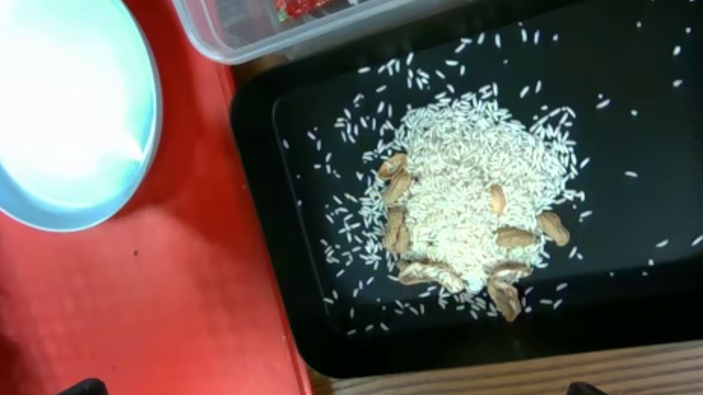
Can you tell how far the point at x=143, y=211 is from the camera? Answer: About 13.6 inches
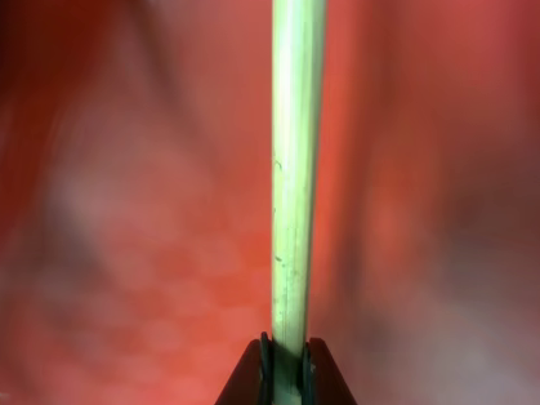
Can you tell how far the point at x=289, y=194 is from the camera? Answer: About 2.8 inches
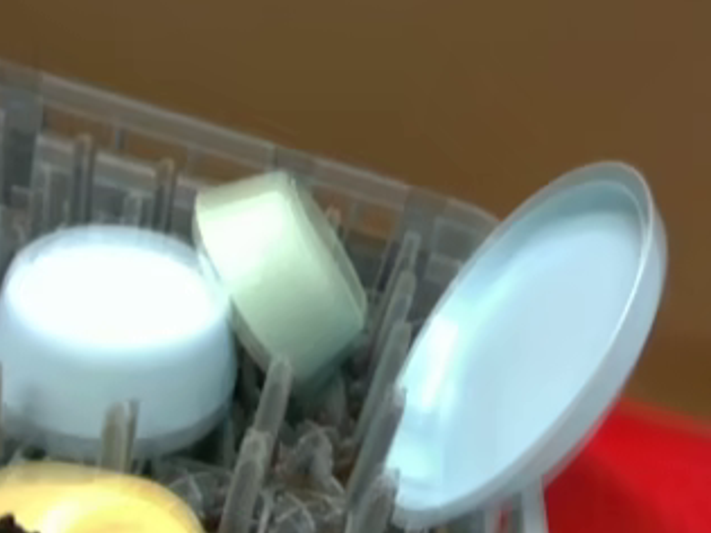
Can you tell how far the point at x=116, y=416 is from the camera? Answer: About 10.9 inches
